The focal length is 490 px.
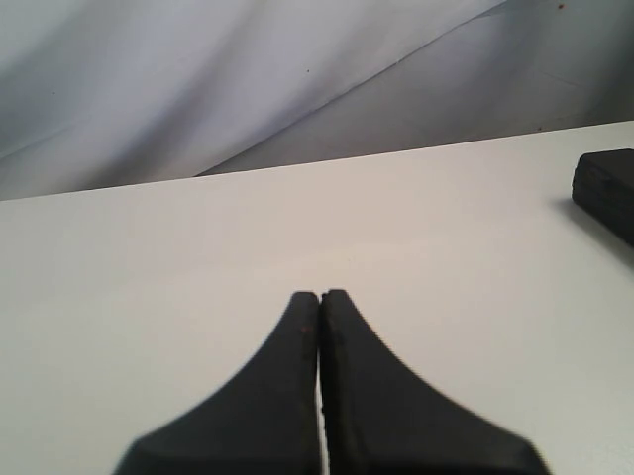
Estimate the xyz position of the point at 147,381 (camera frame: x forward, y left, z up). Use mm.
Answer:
(368, 126, -125)

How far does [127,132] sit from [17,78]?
0.19 meters

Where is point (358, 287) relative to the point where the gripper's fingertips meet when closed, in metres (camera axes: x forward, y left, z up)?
(0.326, -0.037, -0.034)

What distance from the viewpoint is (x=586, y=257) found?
0.46 meters

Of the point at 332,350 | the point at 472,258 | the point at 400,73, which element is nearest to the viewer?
the point at 332,350

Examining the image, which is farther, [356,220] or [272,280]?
[356,220]

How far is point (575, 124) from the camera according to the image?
108.4 cm

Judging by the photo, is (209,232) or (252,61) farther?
(252,61)

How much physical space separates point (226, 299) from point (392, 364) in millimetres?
379

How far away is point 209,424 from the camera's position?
6.2 centimetres

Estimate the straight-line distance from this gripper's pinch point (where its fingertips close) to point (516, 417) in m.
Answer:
0.26

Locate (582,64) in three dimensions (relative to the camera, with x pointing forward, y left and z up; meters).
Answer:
(1.026, -0.557, 0.314)

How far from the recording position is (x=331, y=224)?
0.55 m

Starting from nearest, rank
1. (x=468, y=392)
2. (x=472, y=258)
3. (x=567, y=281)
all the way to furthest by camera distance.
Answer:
(x=468, y=392), (x=567, y=281), (x=472, y=258)

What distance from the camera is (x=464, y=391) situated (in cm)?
34.0

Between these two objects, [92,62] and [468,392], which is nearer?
[468,392]

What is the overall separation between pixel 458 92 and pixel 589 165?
1.797ft

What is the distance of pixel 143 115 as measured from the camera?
90.2 cm

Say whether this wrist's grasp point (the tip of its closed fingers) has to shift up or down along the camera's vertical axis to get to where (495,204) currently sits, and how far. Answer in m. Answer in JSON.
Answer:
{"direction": "up", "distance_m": 0.045}

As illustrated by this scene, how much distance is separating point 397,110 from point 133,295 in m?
0.70

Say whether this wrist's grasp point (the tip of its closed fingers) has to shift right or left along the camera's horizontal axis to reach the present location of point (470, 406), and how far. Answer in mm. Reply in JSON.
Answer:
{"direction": "right", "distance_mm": 102}

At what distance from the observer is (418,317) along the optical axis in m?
0.41

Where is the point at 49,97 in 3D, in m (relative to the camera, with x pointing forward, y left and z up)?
(0.856, 0.463, 0.205)

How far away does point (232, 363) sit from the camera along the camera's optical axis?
0.38 meters

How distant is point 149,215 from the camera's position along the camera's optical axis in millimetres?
598

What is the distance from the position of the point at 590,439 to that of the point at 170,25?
0.83 metres

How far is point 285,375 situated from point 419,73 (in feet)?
3.20
